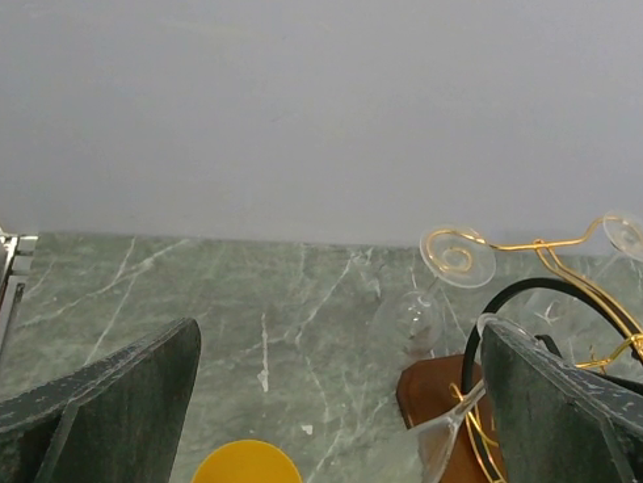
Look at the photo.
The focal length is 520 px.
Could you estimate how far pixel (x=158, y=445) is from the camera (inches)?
About 5 in.
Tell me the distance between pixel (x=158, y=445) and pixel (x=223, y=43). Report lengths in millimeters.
~449 mm
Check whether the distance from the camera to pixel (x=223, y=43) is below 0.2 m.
no
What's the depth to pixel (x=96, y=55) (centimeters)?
About 49 cm from the camera.
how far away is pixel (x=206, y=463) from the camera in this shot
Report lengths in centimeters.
38 cm, roughly.
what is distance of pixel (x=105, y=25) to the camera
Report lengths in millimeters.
About 472 mm from the camera.
